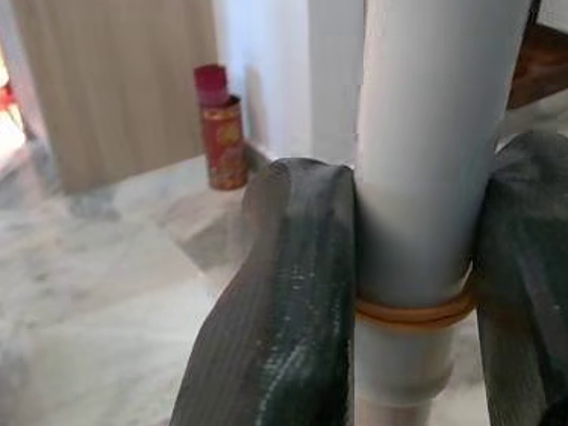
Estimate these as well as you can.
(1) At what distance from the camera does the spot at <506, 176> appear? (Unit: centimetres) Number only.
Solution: 8.7
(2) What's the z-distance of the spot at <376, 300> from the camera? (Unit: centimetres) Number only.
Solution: 9.5
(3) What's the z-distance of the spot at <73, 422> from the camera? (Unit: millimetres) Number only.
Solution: 1037
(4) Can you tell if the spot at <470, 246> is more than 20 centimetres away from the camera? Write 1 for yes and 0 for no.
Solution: 0
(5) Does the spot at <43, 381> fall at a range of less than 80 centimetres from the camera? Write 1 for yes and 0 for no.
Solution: 0
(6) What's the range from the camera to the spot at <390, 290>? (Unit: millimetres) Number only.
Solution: 92
